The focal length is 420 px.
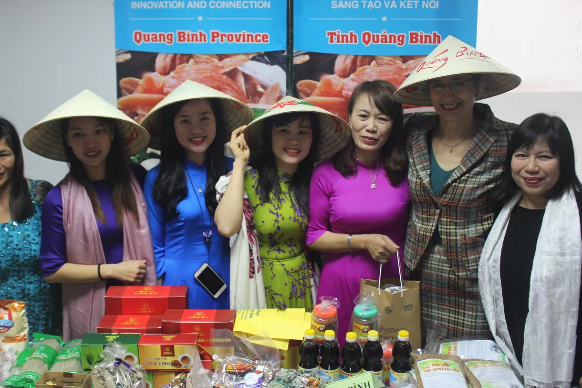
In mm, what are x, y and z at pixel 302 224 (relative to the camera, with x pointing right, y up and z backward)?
(56, -148, -2045)

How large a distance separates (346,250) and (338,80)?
1174 millimetres

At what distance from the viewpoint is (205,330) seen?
1.49 meters

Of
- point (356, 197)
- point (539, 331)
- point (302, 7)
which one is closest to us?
point (539, 331)

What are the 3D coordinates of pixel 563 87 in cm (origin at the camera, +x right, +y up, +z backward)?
(167, 66, -260)

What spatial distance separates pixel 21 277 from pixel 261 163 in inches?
51.2

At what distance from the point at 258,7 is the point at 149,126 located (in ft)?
3.36

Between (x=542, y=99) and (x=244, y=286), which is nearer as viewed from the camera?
(x=244, y=286)

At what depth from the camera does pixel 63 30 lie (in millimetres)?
2660

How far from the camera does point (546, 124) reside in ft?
5.16

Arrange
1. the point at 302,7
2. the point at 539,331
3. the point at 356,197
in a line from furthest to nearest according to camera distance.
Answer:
the point at 302,7 > the point at 356,197 > the point at 539,331

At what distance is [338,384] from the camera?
4.31ft

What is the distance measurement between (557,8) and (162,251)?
266 cm

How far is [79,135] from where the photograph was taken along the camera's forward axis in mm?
1920

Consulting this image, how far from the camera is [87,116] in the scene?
6.23 feet

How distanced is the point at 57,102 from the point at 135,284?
1.55 metres

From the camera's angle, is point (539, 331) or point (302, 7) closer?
point (539, 331)

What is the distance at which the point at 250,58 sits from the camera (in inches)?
103

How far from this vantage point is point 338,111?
266 cm

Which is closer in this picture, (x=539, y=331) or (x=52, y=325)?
(x=539, y=331)

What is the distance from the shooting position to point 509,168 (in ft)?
5.60

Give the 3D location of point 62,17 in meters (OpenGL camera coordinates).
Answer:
(-1.46, 1.13, -2.65)

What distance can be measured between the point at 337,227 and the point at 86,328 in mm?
1307
